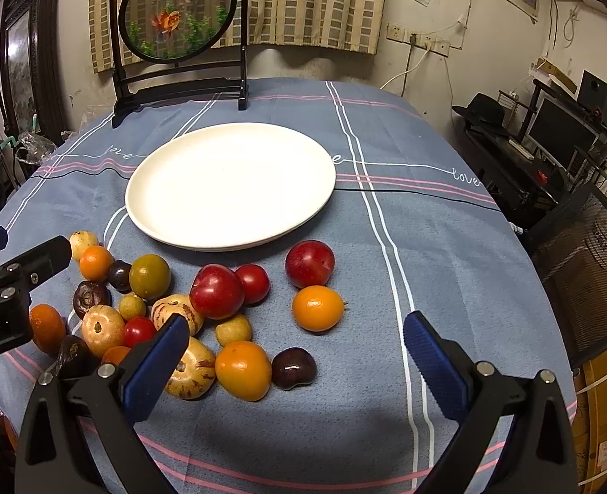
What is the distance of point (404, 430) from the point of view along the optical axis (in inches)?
5.58

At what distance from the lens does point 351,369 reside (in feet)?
0.585

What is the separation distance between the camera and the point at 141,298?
0.188m

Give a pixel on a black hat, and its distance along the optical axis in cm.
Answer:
[484, 109], 85.7 cm

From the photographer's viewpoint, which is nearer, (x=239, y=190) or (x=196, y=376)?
(x=196, y=376)

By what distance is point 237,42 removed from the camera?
2.659 ft

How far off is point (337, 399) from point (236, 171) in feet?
0.948

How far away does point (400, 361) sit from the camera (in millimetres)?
182

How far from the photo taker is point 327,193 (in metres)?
0.266

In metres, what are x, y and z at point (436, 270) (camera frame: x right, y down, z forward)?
(0.137, 0.024, 0.241)

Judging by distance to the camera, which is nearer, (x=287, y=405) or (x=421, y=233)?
(x=287, y=405)

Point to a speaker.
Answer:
[597, 92]

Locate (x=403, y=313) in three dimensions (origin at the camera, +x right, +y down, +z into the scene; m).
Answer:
(0.087, 0.058, 0.209)

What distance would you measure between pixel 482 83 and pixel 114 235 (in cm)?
163.7

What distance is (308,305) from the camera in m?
0.187

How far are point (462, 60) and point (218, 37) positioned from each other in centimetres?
121.4

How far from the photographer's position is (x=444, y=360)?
0.235 feet

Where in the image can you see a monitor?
(562, 130)

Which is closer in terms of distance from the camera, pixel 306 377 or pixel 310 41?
pixel 306 377

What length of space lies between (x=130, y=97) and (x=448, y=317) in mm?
796

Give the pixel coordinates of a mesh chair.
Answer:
(587, 269)
